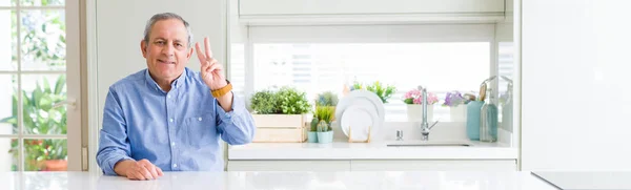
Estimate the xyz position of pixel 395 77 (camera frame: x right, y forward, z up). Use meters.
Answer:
(0.46, 3.85, 0.10)

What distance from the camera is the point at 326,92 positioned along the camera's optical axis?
3.76m

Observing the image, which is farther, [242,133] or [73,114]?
[73,114]

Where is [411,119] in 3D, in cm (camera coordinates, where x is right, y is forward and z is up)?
(54, 375, -14)

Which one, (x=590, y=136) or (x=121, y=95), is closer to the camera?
(x=121, y=95)

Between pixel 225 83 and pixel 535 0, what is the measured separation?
1730 mm

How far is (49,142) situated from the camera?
3.54m

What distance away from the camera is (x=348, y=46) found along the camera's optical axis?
3.83m

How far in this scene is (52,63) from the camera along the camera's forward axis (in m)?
3.52

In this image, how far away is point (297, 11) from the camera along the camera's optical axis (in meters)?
3.40

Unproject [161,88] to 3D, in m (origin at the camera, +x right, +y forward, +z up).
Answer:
(-0.49, 2.13, 0.02)

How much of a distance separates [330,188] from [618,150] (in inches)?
78.7

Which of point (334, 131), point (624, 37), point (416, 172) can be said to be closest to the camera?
point (416, 172)

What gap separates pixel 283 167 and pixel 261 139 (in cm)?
29

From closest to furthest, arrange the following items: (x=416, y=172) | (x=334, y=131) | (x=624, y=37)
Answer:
(x=416, y=172) → (x=624, y=37) → (x=334, y=131)

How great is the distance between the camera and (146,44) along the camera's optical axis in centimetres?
208

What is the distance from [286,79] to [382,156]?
96 centimetres

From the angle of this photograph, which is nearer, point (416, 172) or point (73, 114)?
point (416, 172)

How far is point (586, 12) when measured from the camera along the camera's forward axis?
121 inches

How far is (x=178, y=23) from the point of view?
2.05 metres

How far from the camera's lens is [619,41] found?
308cm

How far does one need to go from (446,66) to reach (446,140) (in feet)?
1.41

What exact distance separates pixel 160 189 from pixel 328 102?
7.12 feet
